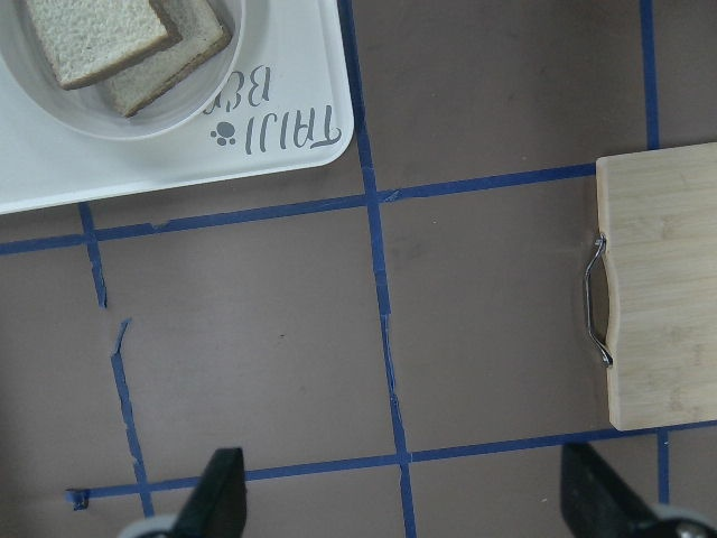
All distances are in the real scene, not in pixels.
The distance from the spot at pixel (x=329, y=172) to the spot at pixel (x=203, y=354) is 7.7 inches.
Relative to the camera, the spot at pixel (x=444, y=237) sits at a depth of 17.4 inches.
The camera sees the spot at pixel (x=645, y=132) at a depth of 16.8 inches.
The picture puts the spot at pixel (x=329, y=172) at a depth of 17.1 inches.
Seen from the camera, the spot at pixel (x=666, y=87) lies at a depth of 16.6 inches.
